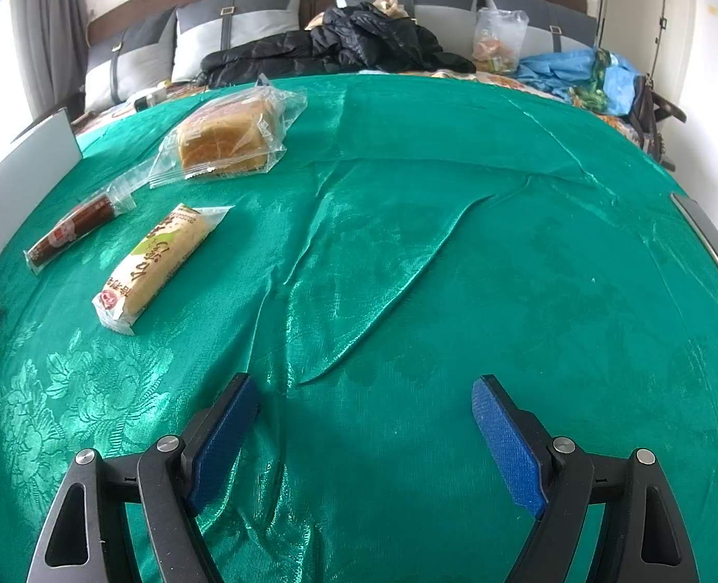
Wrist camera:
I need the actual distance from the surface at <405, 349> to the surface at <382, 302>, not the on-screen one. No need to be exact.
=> ~0.03m
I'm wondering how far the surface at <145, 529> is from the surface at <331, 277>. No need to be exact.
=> Roughly 0.15m in a straight line.
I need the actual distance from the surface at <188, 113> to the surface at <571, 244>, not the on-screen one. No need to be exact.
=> They're about 0.51m apart.
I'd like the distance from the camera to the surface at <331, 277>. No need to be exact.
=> Approximately 0.16m.
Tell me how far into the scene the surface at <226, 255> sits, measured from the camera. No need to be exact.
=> It's roughly 0.17m from the lens.
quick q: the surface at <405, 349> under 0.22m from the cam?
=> yes
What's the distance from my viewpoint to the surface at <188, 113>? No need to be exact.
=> About 0.38m.
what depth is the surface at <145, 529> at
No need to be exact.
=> The camera is 0.08m from the surface at <145, 529>.
